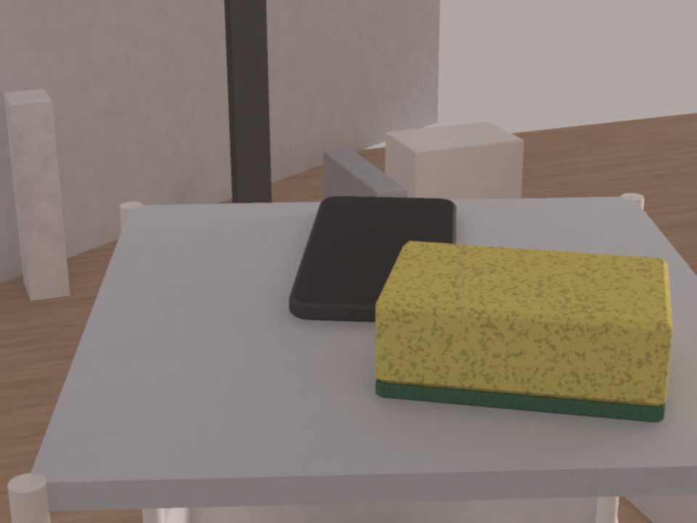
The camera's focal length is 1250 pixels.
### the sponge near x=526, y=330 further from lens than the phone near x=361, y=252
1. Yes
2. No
2

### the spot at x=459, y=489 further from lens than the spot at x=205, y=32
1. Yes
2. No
2

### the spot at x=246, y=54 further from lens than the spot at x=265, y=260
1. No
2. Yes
2

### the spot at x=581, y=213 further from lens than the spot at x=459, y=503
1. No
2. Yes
1

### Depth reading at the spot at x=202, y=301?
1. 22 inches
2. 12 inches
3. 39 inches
1

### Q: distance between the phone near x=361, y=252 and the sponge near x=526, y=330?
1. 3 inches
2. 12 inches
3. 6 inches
3

